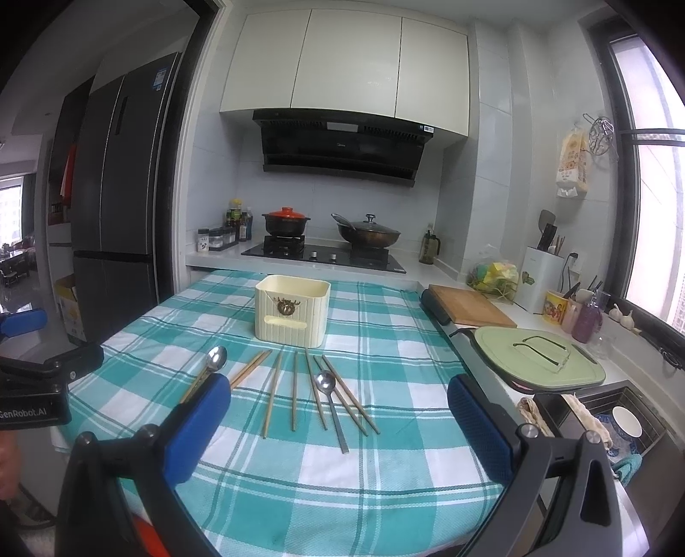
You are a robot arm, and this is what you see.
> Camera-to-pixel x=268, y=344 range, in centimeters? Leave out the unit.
57.9
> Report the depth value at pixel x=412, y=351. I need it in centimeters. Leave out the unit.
61.9
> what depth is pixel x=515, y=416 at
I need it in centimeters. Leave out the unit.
32.3
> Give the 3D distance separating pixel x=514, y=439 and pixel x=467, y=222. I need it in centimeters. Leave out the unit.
120.6
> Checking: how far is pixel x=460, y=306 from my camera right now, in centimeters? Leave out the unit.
73.2
